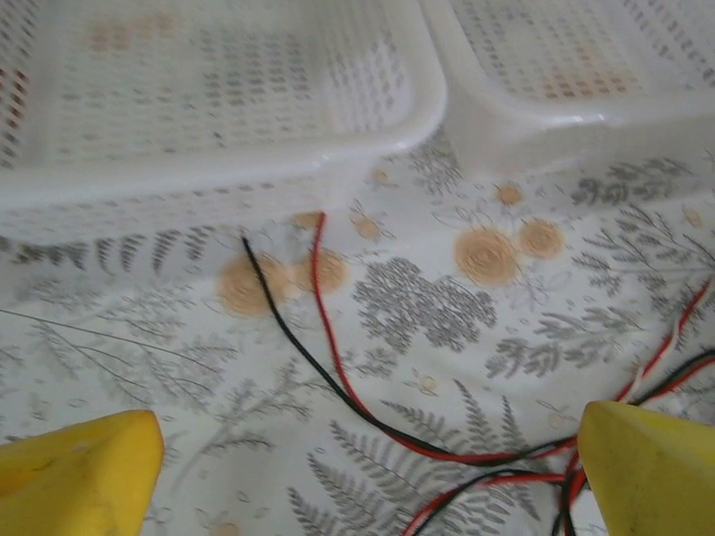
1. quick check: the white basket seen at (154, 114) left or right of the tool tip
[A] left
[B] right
A
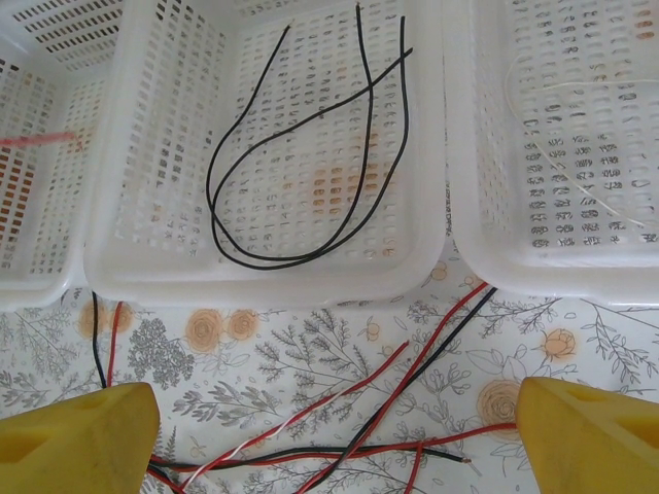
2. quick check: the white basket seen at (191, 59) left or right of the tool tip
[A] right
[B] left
B
